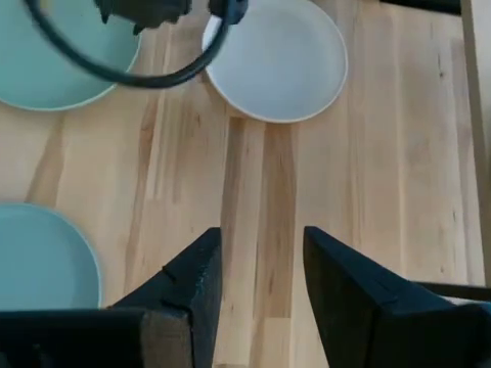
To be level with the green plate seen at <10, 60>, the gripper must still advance 12.4in.
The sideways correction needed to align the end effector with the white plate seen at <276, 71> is 1.7in right.
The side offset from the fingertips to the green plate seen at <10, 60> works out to 10.8in left.
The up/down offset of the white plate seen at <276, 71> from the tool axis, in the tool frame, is 1.7in up.
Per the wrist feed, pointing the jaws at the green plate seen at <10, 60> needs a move up.
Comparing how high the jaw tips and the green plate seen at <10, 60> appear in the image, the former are lower.
